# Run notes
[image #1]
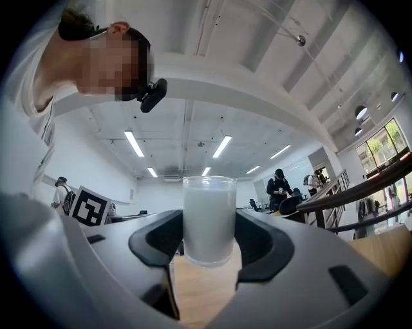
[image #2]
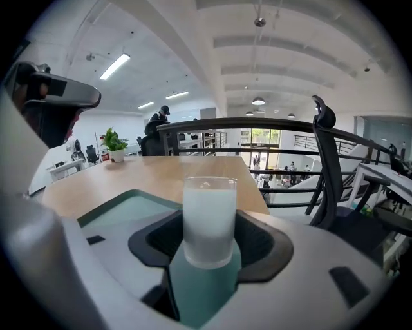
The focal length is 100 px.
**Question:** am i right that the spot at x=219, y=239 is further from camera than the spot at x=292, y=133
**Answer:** no

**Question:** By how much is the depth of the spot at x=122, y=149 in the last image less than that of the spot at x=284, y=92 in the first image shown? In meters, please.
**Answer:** 1.41 m

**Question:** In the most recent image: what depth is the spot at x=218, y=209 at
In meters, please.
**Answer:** 0.09 m

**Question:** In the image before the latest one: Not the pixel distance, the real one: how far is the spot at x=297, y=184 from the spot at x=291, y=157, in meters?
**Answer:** 1.50 m

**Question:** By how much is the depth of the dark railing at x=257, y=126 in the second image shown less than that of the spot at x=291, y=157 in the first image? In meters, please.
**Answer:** 3.80 m

